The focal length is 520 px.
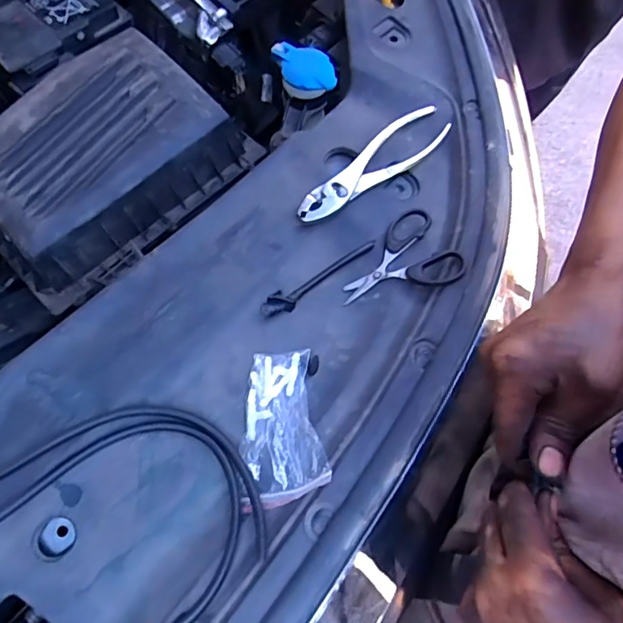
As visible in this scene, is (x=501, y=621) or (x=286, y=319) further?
(x=286, y=319)

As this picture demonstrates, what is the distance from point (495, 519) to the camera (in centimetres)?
29.3

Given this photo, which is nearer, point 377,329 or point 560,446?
point 560,446

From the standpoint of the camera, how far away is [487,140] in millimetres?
503

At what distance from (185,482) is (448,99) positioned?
0.444 metres

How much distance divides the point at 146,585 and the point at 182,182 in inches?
15.33

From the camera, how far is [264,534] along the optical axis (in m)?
0.376

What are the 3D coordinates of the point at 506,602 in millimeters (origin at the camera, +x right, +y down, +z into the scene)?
(93, 136, 259)

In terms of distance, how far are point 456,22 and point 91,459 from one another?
1.878 ft

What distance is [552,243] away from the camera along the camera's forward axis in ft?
5.263

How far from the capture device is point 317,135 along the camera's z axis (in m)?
0.518

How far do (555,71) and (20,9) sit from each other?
834 mm

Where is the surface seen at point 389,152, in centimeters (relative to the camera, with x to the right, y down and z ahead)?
(8.1, -16.6, 51.5)

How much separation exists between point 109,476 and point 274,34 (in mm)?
690

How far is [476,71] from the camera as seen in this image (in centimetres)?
54.1

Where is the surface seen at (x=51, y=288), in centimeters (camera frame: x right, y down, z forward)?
(-27.6, -2.7, 56.5)

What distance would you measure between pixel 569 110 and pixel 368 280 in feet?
5.651

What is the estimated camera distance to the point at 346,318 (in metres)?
0.458

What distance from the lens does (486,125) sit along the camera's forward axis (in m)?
0.512

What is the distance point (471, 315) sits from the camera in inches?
17.38

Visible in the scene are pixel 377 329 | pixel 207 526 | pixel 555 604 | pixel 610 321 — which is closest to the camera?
pixel 555 604

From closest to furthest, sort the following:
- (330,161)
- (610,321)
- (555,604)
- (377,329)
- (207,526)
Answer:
(555,604) < (610,321) < (207,526) < (377,329) < (330,161)

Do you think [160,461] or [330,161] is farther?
[330,161]
